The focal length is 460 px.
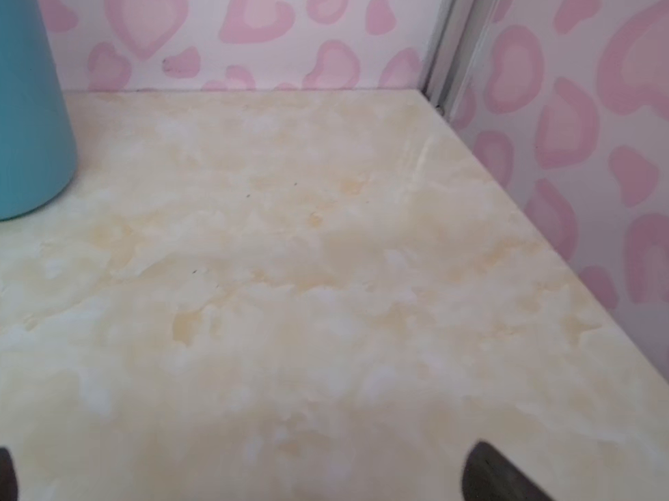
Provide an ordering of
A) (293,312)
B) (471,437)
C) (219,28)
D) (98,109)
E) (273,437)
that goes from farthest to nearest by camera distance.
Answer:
1. (219,28)
2. (98,109)
3. (293,312)
4. (471,437)
5. (273,437)

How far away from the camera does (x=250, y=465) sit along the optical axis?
0.641ft

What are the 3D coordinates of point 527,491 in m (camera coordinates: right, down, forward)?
(0.031, 0.038, 0.090)

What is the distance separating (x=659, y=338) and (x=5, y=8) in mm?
431

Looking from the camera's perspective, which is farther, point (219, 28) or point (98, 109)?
point (219, 28)

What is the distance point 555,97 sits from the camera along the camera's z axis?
403 millimetres

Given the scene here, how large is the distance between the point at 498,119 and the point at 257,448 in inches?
14.56

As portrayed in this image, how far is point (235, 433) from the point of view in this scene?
0.663 ft

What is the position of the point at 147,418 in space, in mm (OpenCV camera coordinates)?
(-83, 69, 196)

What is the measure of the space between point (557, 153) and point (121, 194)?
34.0 centimetres

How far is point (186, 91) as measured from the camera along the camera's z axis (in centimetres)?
42.9

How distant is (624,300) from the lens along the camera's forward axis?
1.215ft

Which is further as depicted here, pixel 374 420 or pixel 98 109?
pixel 98 109

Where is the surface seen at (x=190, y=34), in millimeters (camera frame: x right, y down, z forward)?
(-134, -188, 394)

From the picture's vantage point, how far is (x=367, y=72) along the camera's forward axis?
18.92 inches

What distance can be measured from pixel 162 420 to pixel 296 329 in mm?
81

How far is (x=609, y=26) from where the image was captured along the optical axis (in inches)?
14.02

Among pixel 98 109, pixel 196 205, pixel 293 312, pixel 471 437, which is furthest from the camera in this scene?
pixel 98 109

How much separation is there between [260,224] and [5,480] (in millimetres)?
222

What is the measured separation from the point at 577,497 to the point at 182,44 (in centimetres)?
40.3

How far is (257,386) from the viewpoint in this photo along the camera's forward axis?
219 mm

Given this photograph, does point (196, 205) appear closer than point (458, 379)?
No

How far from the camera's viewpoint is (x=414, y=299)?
27.9 cm
